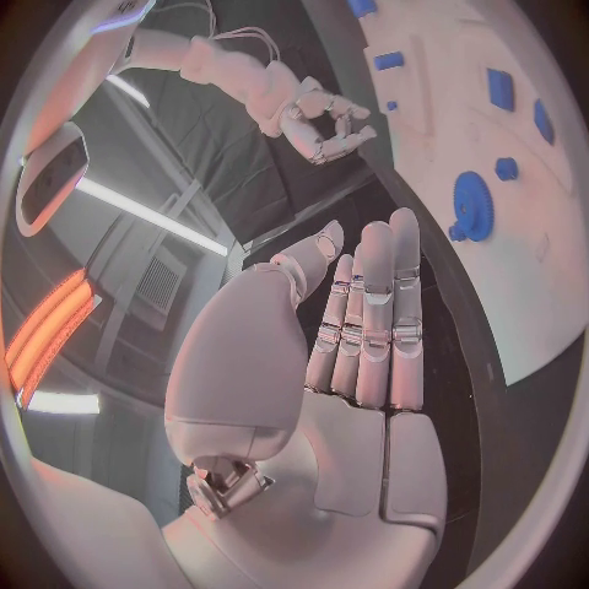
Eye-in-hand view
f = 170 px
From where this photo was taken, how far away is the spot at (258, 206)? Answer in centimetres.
129.6
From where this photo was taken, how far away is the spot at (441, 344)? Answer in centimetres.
52.3
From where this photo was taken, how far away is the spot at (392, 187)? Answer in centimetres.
36.6
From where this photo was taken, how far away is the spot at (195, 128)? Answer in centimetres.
86.4
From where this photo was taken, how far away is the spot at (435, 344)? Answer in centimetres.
53.8
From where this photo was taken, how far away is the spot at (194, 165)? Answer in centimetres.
102.2
